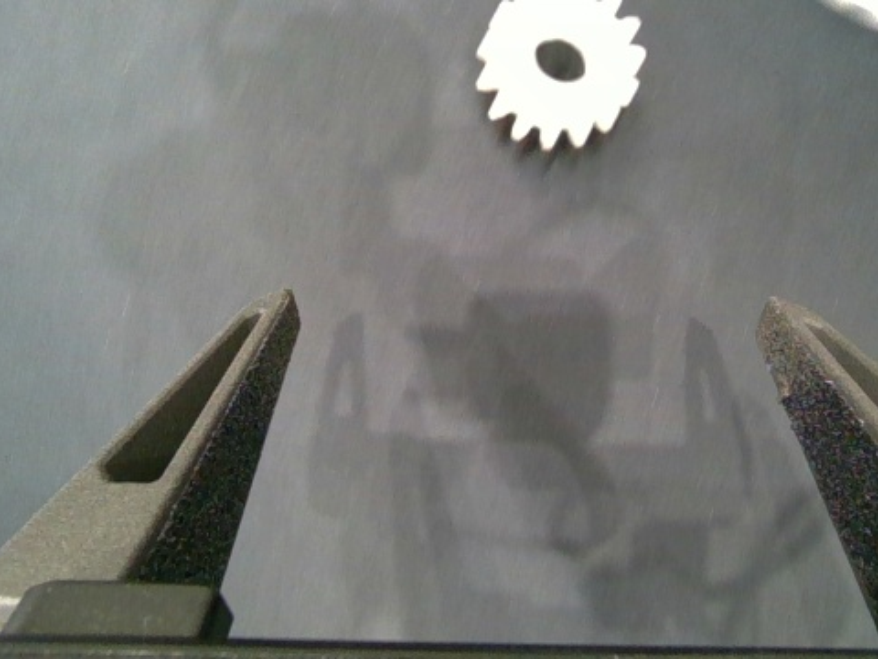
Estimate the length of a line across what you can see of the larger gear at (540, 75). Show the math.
Real span ≈ 4.2 cm
Edge pixels: (480, 75), (635, 75)
Span in the image = 635 - 480 = 155 px
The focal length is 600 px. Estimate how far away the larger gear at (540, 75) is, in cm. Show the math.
Distance = focal length × real span / span in the image = 600 × 4.2 / 155 = 16.3 cm
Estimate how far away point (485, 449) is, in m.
0.185
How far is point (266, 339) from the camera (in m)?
0.106
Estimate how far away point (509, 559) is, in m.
0.185
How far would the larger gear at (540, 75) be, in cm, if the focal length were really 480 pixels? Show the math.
Distance = focal length × real span / span in the image = 480 × 4.2 / 155 = 13.0 cm
